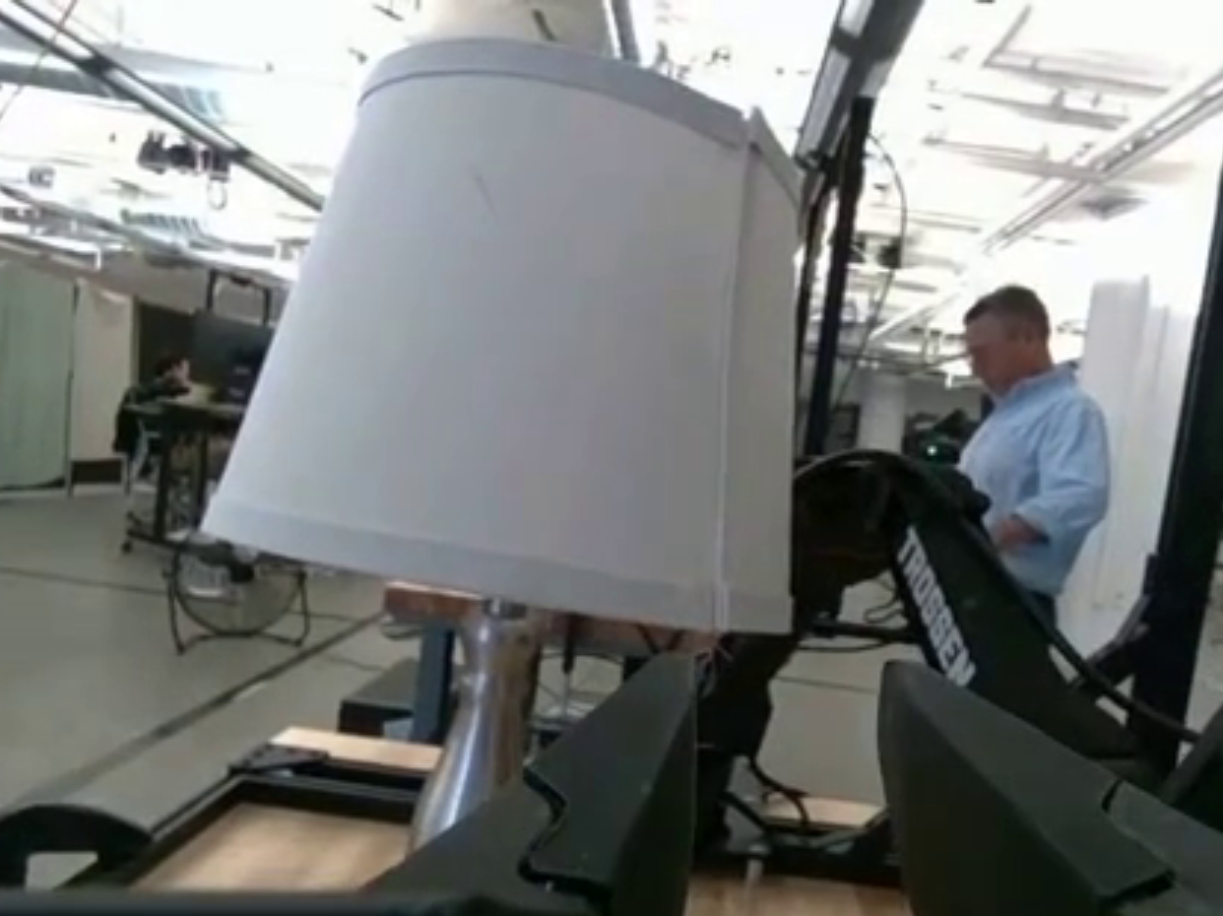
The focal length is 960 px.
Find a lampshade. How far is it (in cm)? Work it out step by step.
Location: (518, 326)
Edge pixels: (492, 594), (611, 60)
Apparent size = sqrt((611 - 492)^2 + (594 - 60)^2) = 547 px
True size: about 19.6 cm
Distance = focal length * true size / apparent size = 960 * 19.6 / 547 = 34.4 cm
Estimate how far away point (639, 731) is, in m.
0.083
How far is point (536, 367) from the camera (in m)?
0.332
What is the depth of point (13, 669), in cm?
359.1
